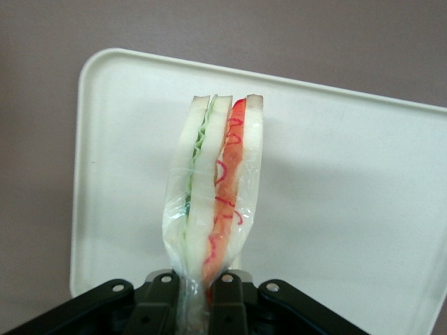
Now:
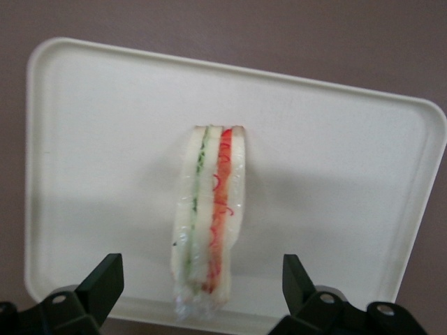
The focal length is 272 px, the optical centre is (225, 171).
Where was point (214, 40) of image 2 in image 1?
[267, 51]
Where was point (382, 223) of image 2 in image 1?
[429, 238]
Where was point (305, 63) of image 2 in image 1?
[358, 76]
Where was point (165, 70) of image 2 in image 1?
[215, 81]
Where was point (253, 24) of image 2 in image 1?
[307, 35]
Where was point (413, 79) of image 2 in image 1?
out of view
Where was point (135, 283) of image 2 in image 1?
hidden
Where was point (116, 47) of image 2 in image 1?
[168, 57]
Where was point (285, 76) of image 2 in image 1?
[337, 88]
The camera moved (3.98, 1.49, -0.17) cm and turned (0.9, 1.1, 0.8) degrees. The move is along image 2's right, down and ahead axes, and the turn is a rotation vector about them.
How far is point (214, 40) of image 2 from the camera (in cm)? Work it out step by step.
Match in image 1: (267, 51)
Lens distortion: small
Without the rotation = (267, 51) rotated by (-0.9, -1.1, -0.8) degrees = (260, 56)
Disparity in x = 260 - 214 = 46 px
Pixels from centre = 260 - 225 = 35 px
Depth = (focal length * move right - pixels from centre * move ahead) / disparity = (272 * 3.98 - 35 * (-0.17)) / 46 = (1082.56 - (-5.95)) / 46 = 1088.51 / 46 = 23.7 cm
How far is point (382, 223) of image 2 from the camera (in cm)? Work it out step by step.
Match in image 1: (429, 238)
Lens distortion: small
Without the rotation = (429, 238) rotated by (-0.9, -1.1, -0.8) degrees = (423, 239)
Disparity in x = 423 - 382 = 41 px
Pixels from centre = 423 - 225 = 198 px
Depth = (focal length * move right - pixels from centre * move ahead) / disparity = (272 * 3.98 - 198 * (-0.17)) / 41 = (1082.56 - (-33.66)) / 41 = 1116.22 / 41 = 27.2 cm
